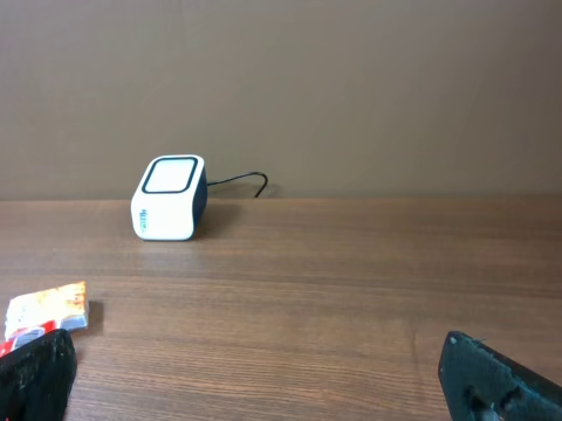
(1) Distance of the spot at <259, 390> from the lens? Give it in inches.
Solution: about 12 in
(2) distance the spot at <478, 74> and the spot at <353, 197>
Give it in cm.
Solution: about 25 cm
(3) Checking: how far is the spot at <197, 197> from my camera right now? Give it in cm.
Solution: about 53 cm
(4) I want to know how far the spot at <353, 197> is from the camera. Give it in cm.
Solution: about 65 cm
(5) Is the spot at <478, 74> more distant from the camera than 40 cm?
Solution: yes
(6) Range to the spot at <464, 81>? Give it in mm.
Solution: about 551 mm
